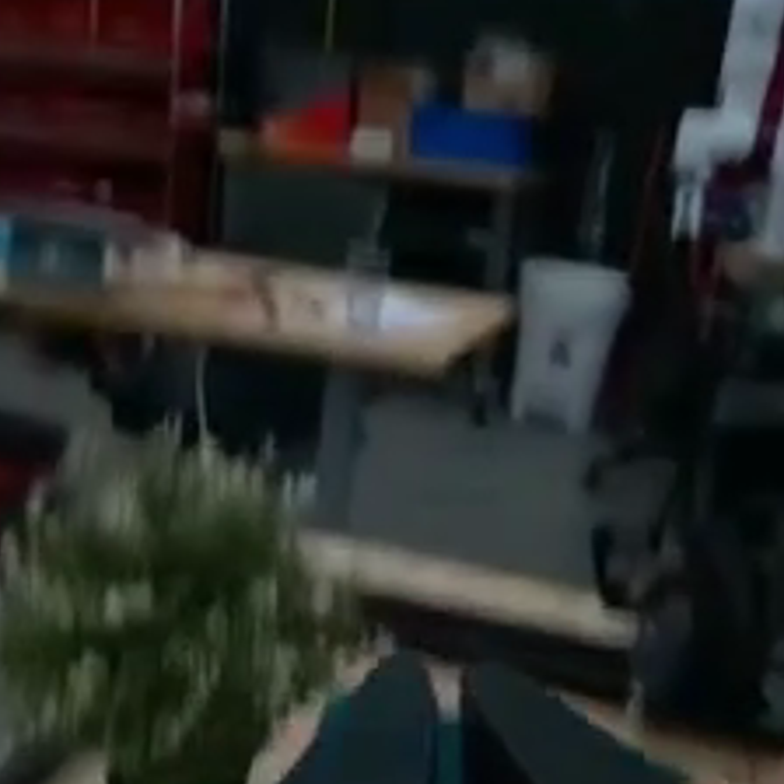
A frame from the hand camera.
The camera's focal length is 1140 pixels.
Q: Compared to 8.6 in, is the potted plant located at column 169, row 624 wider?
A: no
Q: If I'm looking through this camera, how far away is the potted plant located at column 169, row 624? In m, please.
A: The potted plant located at column 169, row 624 has a depth from the camera of 0.499 m.
